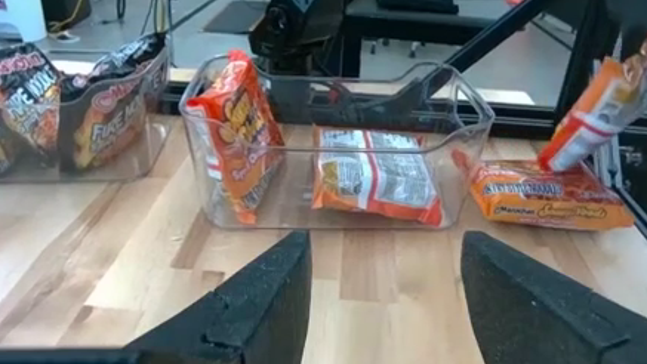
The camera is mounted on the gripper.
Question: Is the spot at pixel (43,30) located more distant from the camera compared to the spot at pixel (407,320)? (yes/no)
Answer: Yes

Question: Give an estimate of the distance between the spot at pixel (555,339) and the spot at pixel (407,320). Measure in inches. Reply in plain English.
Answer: roughly 10.8 inches

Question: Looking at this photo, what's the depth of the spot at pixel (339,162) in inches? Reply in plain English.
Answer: I'd say 14.9 inches.

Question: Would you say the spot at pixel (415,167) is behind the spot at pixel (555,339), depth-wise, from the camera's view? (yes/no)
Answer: Yes

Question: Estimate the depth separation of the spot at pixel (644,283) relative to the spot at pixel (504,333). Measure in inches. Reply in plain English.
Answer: Estimated 11.1 inches.

